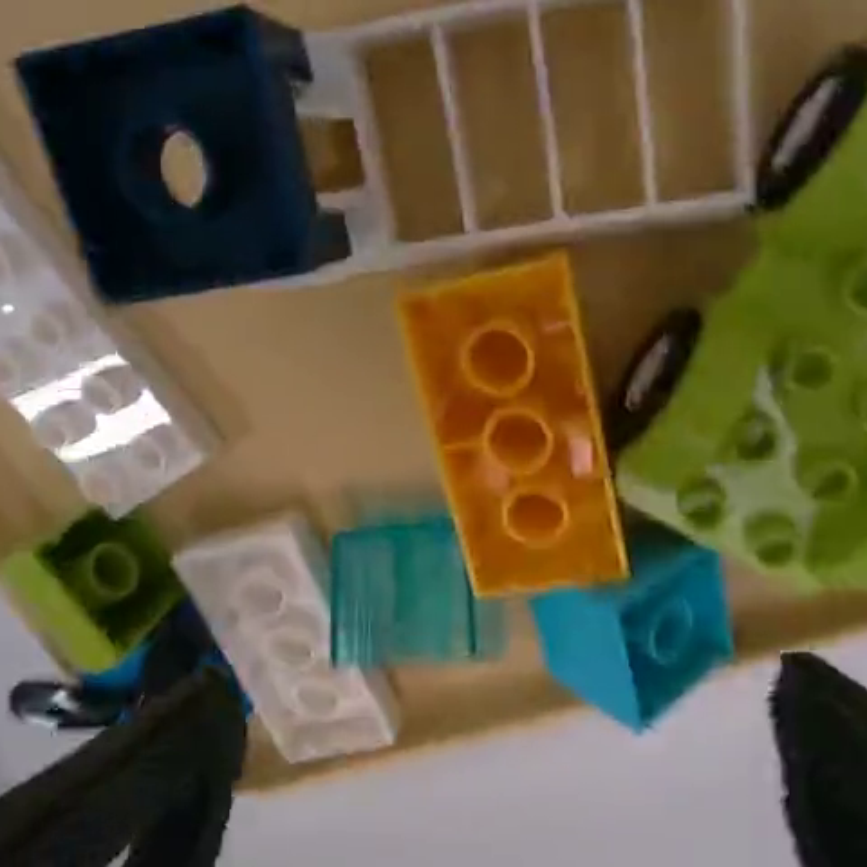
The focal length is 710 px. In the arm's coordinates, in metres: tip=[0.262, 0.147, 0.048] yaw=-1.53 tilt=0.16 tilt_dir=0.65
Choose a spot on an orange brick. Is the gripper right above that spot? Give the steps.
Orange brick: pixel (519, 434)
Going straight down, the gripper lands at: (531, 535)
Gap right in the image ~ -0.003 m
Gap up in the image ~ 0.021 m
Image right, in the arm's axes = (cos(yaw), sin(yaw)) = (cos(-1.53), sin(-1.53)) = (0.041, -0.999)
Image up, in the arm's axes = (-sin(yaw), cos(yaw)) = (0.999, 0.041)
Move = gap right * image right + gap up * image up = -0.003 * (0.041, -0.999) + 0.021 * (0.999, 0.041) = (0.021, 0.004) m
New position = tip + move = (0.262, 0.147) + (0.021, 0.004) = (0.283, 0.151) m
Distance to move = sqrt(0.021**2 + 0.004**2) = 0.021 m
Lined up (within 0.02 m)? 0.021 >= 0.02, so no
